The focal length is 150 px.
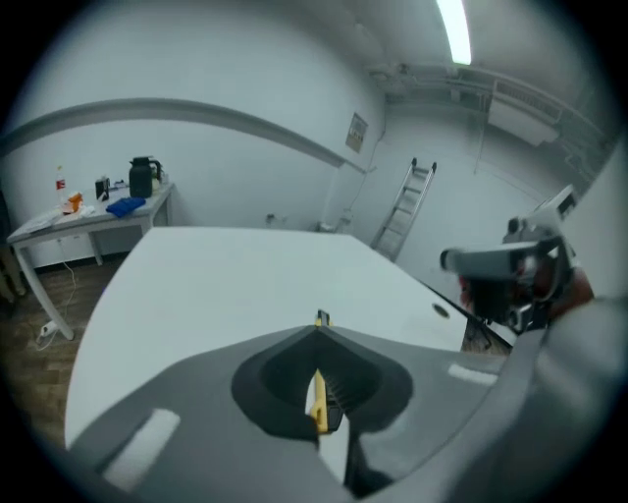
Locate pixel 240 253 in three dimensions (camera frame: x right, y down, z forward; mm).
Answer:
(-198, 8, 372)

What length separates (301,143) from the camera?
1387 mm

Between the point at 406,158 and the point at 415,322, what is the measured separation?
7.669 feet

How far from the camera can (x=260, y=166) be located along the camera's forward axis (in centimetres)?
126.9

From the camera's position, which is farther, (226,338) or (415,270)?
(415,270)

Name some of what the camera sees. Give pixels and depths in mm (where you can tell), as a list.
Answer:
- knife (318, 396)
- ladder (403, 206): 1819 mm

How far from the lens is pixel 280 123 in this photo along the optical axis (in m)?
1.086

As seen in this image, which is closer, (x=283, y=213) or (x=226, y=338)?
(x=226, y=338)

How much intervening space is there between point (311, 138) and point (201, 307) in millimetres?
1724

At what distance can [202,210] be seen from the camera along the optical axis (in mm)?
1115

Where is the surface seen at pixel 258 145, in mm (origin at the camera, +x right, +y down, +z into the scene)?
(-522, -973, 1156)

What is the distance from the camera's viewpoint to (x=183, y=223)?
3.410ft

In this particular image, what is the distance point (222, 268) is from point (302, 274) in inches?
7.71

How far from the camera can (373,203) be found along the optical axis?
7.133 feet

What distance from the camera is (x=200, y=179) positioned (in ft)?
3.231

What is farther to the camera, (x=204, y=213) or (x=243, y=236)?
(x=204, y=213)

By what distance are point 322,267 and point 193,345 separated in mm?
363

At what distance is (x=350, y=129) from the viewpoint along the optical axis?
155.9 cm
